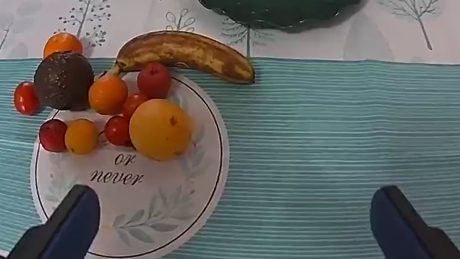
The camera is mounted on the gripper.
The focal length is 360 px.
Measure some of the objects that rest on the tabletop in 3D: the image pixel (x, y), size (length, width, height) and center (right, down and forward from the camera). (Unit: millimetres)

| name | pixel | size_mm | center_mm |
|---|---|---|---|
| dark avocado | [63, 80] | [64, 43, 57] | [-165, -37, 341] |
| brown spotted banana | [201, 53] | [144, 41, 33] | [-46, -68, 359] |

